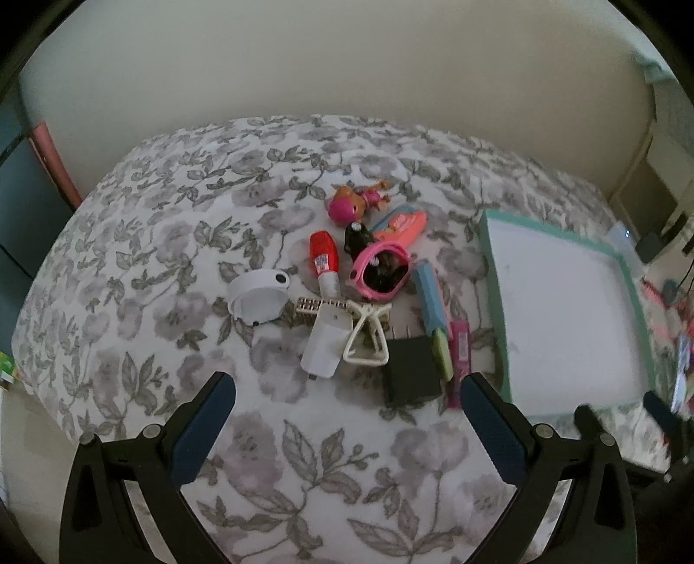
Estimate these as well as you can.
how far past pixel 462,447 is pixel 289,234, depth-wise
The distance from the camera to pixel 289,234 minus the distance to pixel 462,447 comes out to 4.3 inches.

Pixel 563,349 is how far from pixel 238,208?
Measured in 3D, the distance from pixel 238,208 to pixel 563,349 is 16.8 inches.

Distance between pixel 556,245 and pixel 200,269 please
Measured point to point, pixel 556,245 and pixel 200,269 are 18.1 inches apart.

